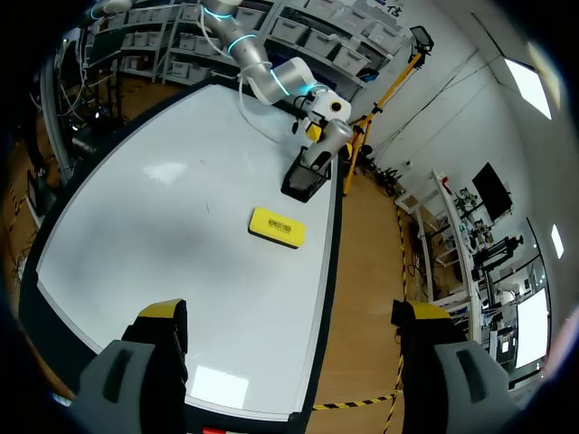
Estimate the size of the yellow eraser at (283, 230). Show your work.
Actual size ≈ 10.8 cm
Endpoints: (251, 219), (304, 238)
Size in the image = √((304 − 251)² + (238 − 219)²) = 56 px
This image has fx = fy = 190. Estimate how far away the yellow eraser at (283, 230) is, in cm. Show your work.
Distance from the camera = focal length × actual size ÷ size in the image = 190 × 10.8 ÷ 56 = 36.6 cm
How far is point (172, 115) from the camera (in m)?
0.413
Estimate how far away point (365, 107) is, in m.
1.878
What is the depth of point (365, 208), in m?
1.956
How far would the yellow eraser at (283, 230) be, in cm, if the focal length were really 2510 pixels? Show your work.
Distance from the camera = focal length × actual size ÷ size in the image = 2510 × 10.8 ÷ 56 = 484.1 cm
